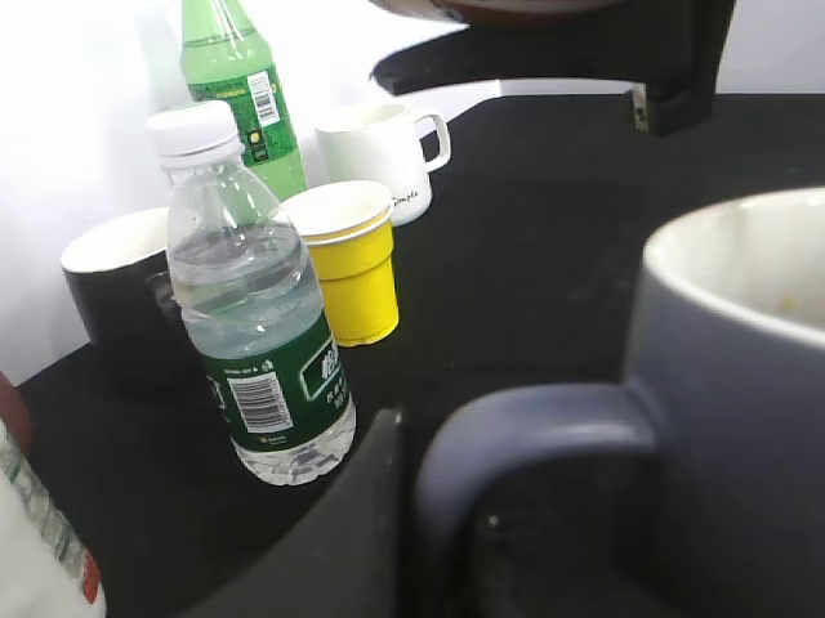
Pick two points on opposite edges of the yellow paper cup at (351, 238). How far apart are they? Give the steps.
Physical span ≈ 10.2 cm
Edge pixels: (331, 185), (389, 334)
Apparent span = √((389 − 331)² + (334 − 185)²) = 160 px
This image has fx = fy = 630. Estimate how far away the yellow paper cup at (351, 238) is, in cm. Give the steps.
Depth = focal length × physical span / apparent span = 630 × 10.2 / 160 = 40.2 cm
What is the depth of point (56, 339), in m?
0.43
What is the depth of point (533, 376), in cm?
33.6
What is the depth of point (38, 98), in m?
0.41
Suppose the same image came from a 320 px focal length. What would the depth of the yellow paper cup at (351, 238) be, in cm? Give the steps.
Depth = focal length × physical span / apparent span = 320 × 10.2 / 160 = 20.4 cm
